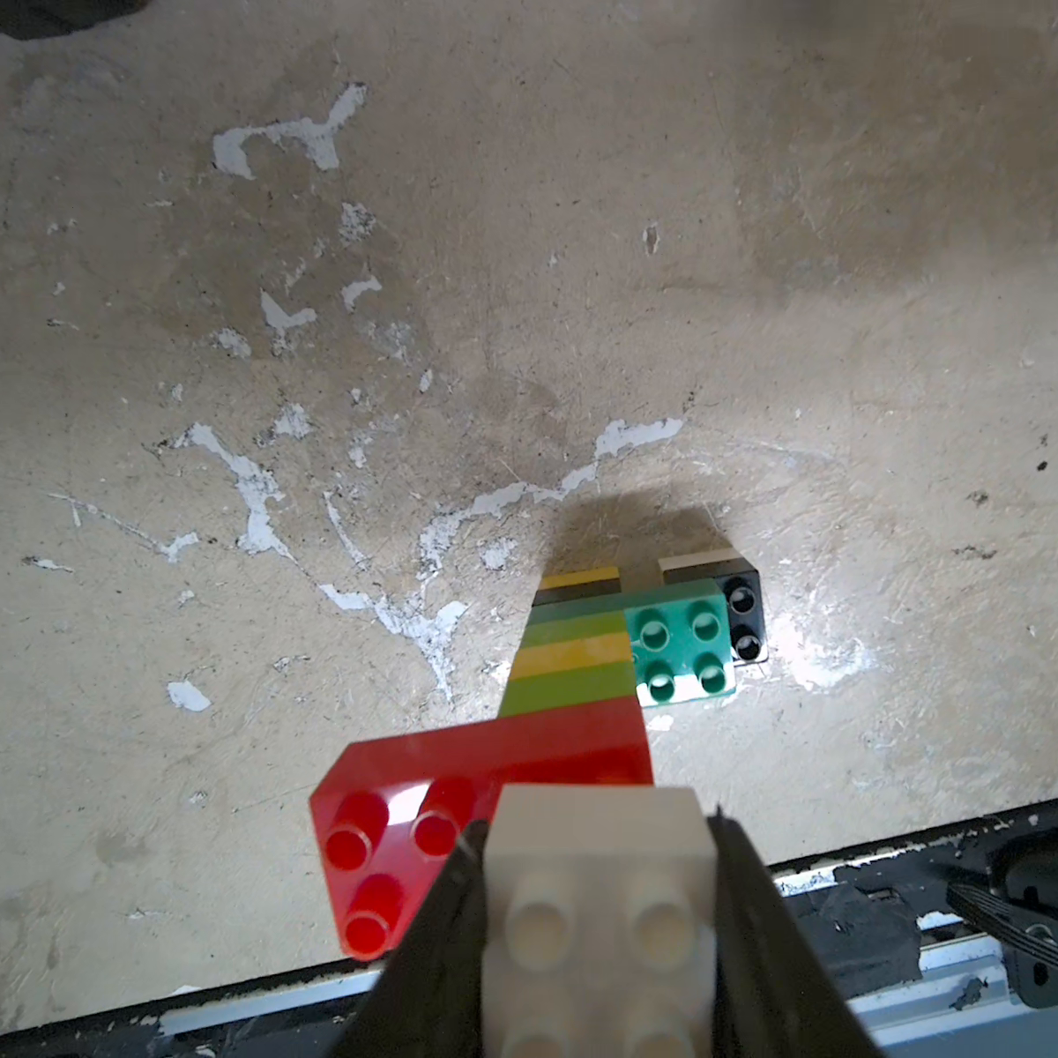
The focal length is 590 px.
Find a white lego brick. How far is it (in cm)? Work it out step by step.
Location: (599, 857)
Opposite edges: (487, 920), (711, 923)
Apparent size = √((711 − 487)² + (923 − 920)²) = 224 px
Actual size ≈ 2.9 cm
Depth = focal length × actual size ÷ apparent size = 590 × 2.9 ÷ 224 = 7.6 cm
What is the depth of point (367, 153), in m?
0.22
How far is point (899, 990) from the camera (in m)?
0.27
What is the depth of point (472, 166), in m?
0.22
